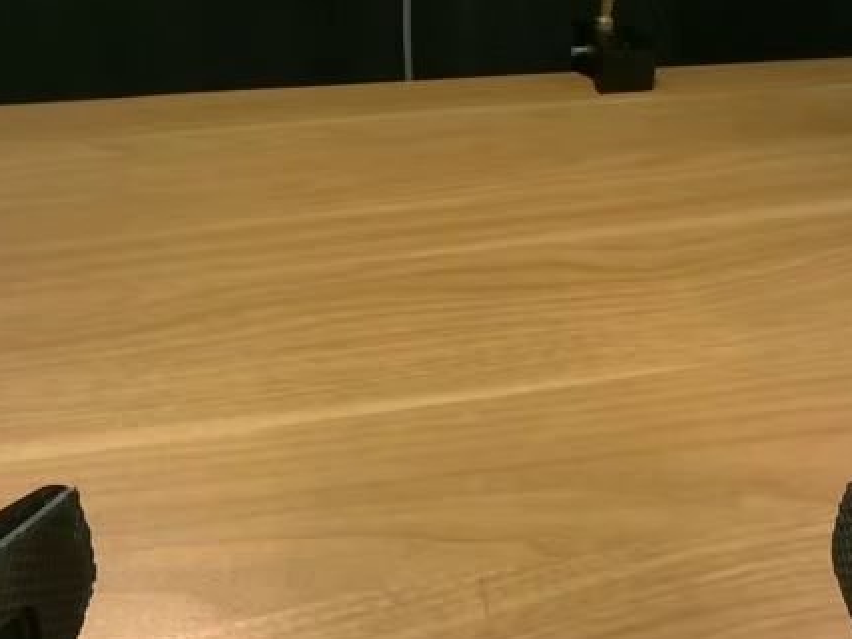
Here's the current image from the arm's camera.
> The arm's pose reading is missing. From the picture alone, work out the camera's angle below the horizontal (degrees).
38
